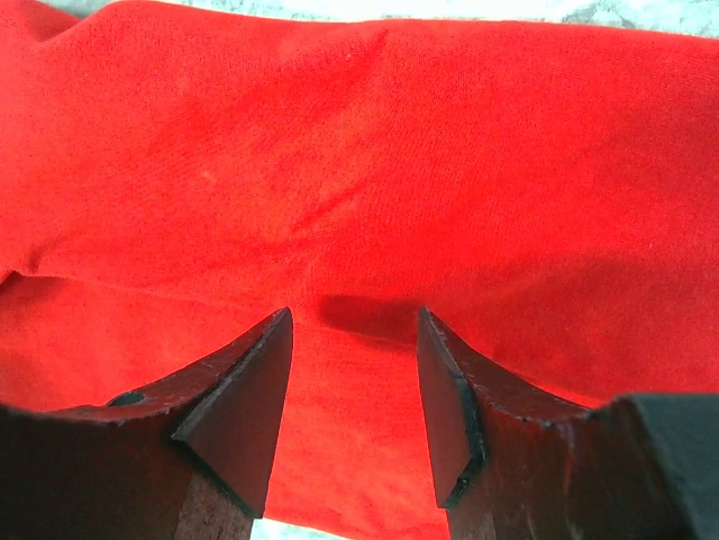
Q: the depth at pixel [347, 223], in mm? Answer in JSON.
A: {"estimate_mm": 162}
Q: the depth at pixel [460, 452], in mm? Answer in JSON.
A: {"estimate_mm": 77}
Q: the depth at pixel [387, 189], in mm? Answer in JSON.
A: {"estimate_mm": 156}
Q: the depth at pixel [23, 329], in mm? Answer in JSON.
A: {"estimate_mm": 215}
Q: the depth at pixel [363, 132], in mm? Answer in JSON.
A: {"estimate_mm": 151}
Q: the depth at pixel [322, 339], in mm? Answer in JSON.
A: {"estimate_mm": 180}
